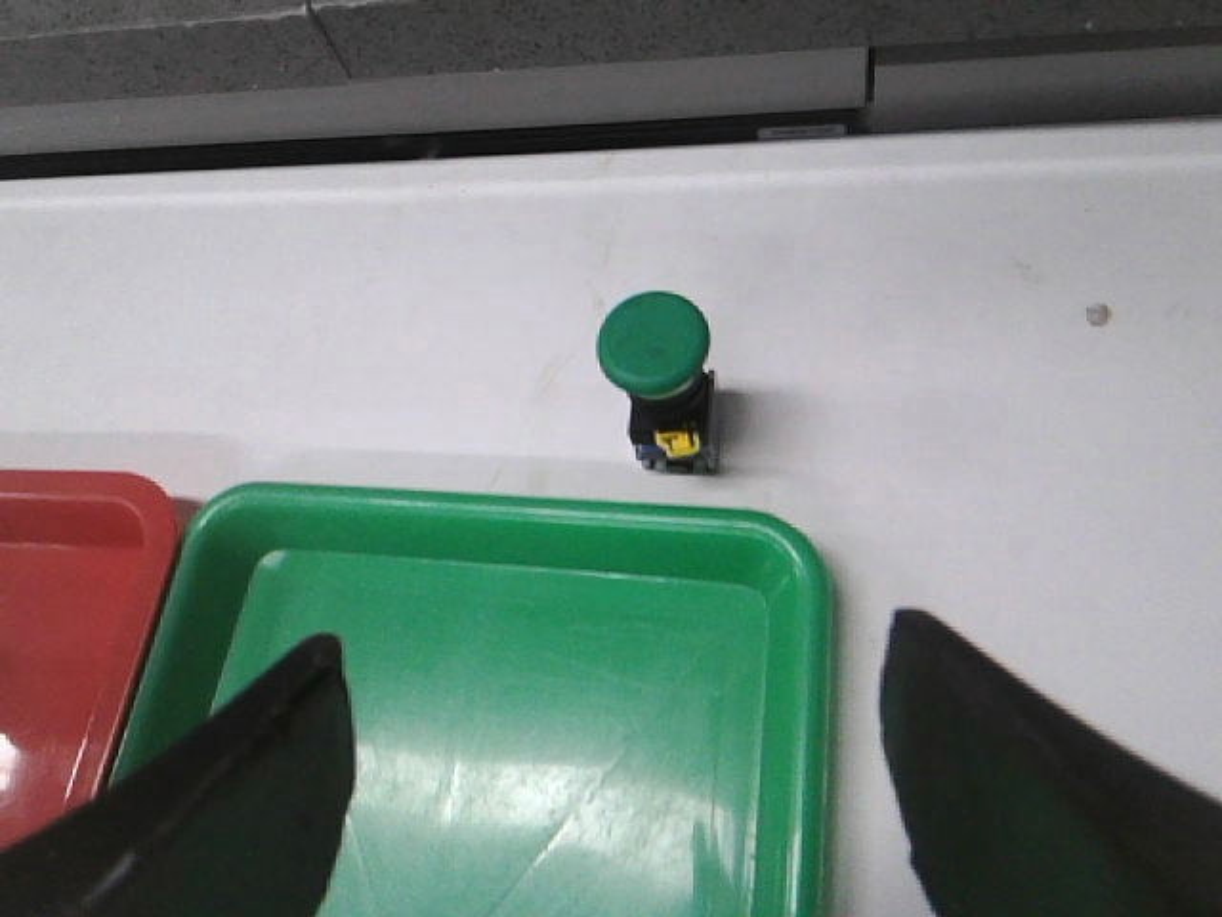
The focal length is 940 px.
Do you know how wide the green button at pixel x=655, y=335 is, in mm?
37 millimetres
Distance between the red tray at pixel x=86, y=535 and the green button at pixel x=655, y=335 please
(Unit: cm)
26.8 centimetres
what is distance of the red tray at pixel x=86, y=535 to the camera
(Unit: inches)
16.0 inches
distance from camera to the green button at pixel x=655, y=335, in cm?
31.0 centimetres
